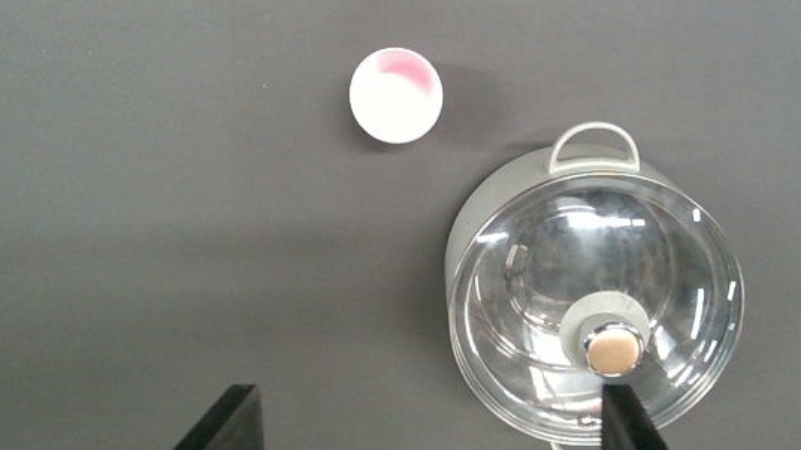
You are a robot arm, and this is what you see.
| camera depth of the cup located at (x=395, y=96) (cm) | 50.8 |
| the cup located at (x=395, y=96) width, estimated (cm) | 7.9 |
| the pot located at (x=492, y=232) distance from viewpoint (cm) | 45.5 |
